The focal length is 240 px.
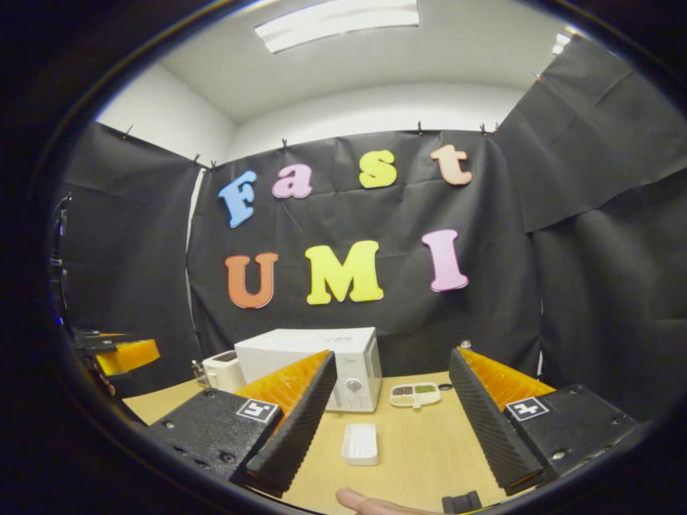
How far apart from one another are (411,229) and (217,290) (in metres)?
1.05

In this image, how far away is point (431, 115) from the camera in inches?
51.24

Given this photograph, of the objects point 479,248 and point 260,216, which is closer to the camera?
point 479,248

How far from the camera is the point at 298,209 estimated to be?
116.7 centimetres

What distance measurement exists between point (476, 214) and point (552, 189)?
39.8cm

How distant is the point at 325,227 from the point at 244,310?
2.079 ft

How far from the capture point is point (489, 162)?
0.96m

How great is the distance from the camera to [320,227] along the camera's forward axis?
112.8 centimetres

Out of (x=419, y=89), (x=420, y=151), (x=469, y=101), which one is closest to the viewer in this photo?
(x=420, y=151)

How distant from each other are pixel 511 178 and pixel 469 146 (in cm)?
32.3

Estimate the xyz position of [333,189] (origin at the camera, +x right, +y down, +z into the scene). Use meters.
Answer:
(-0.060, -0.396, 1.151)

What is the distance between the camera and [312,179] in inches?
46.48

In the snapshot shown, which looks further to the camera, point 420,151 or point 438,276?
point 420,151

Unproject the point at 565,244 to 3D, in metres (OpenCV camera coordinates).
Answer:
(0.830, -0.066, 0.563)

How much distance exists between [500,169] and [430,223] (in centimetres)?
55.5

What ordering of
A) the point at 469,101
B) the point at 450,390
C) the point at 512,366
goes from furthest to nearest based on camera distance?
the point at 469,101
the point at 512,366
the point at 450,390

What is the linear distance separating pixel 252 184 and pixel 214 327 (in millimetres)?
923

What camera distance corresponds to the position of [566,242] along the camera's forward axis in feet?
1.83

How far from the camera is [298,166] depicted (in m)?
1.21

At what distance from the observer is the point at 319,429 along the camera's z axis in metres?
0.46

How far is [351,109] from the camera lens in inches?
59.65

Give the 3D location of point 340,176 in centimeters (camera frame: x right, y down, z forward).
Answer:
(-3.1, -48.7, 115.5)

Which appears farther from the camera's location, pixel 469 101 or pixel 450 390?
pixel 469 101
